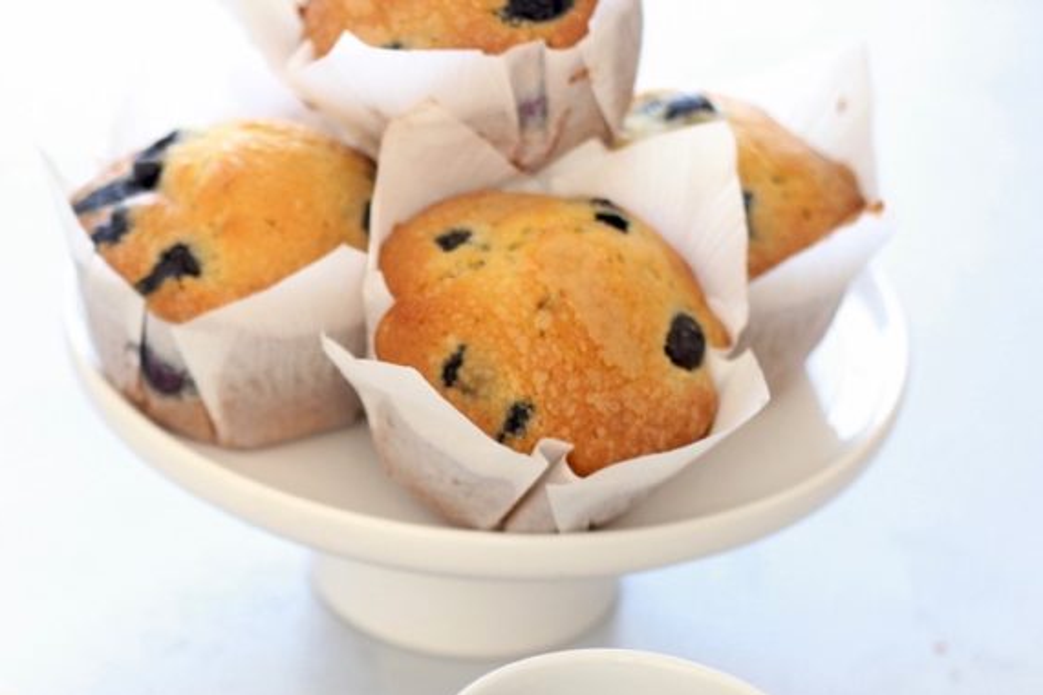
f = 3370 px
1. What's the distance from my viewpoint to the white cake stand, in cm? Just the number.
77.3
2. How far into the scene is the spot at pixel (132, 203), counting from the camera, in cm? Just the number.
80.4
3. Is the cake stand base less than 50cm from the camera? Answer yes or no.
no
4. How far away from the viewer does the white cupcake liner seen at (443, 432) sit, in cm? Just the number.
75.6
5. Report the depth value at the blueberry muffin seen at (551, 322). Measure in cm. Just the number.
76.3
